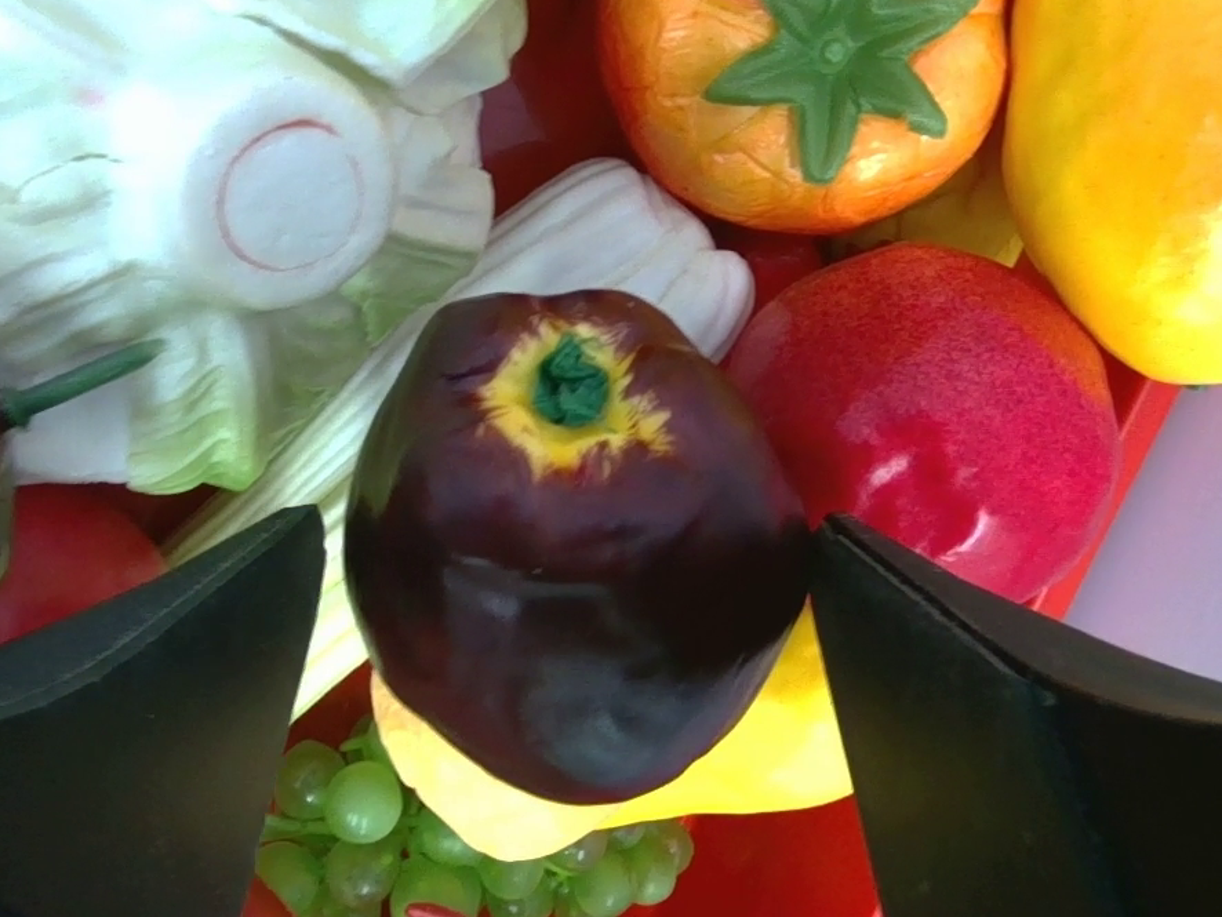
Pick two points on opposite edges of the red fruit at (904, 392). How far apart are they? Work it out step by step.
Physical size ≈ 7.3 cm
Endpoints: (743, 330), (1115, 474)
Apparent size = √((1115 − 743)² + (474 − 330)²) = 399 px
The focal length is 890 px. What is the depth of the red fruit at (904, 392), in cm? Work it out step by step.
Distance = focal length × physical size ÷ apparent size = 890 × 7.3 ÷ 399 = 16.3 cm
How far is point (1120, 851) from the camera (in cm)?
6.5
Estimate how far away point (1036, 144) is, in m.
0.159
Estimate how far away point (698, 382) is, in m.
0.128
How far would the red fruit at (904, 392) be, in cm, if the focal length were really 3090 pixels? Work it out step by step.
Distance = focal length × physical size ÷ apparent size = 3090 × 7.3 ÷ 399 = 56.5 cm
